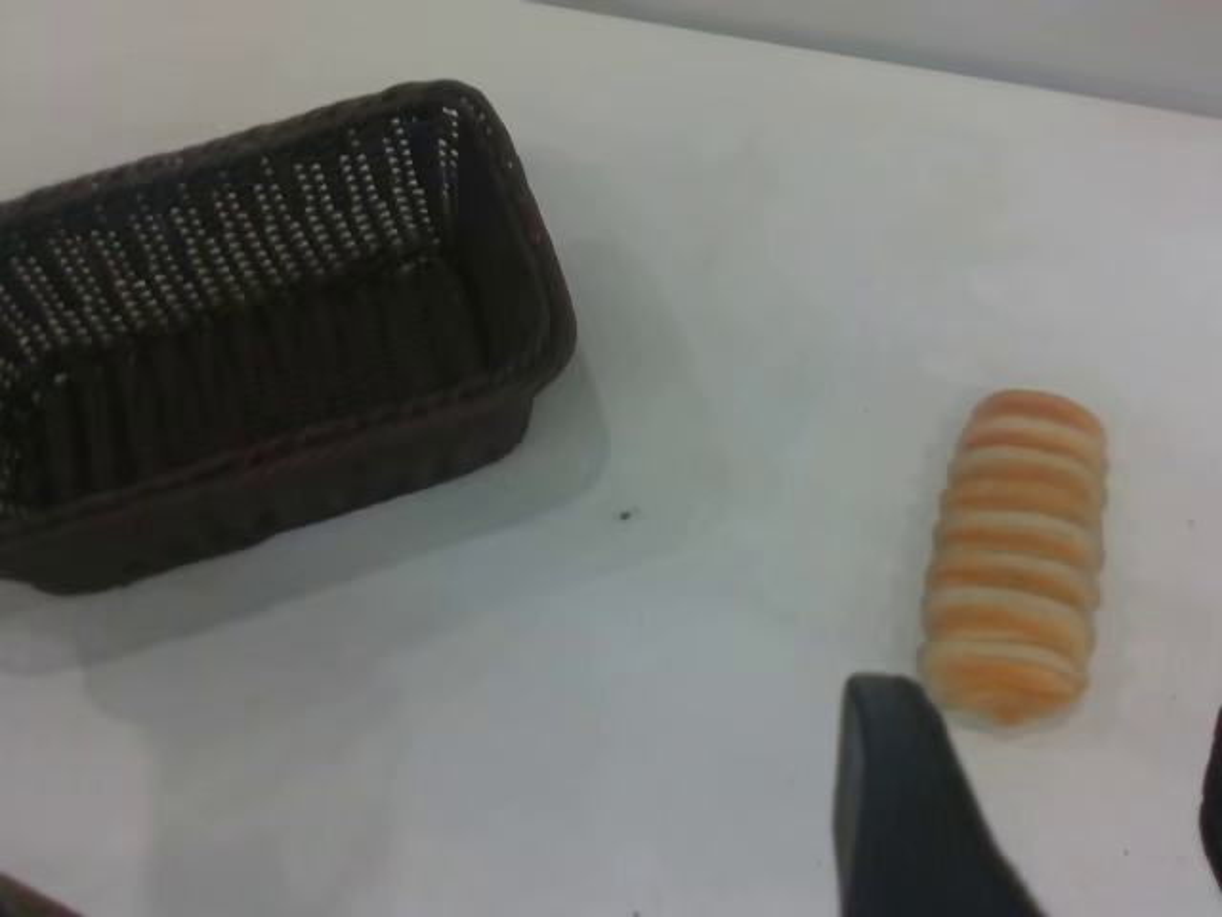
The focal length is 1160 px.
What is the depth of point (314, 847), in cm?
46.7
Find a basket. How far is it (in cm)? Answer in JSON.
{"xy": [268, 323], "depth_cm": 58.9}
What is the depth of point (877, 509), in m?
0.514
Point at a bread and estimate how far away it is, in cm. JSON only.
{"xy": [1011, 556], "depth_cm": 44.5}
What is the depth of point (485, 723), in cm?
48.4
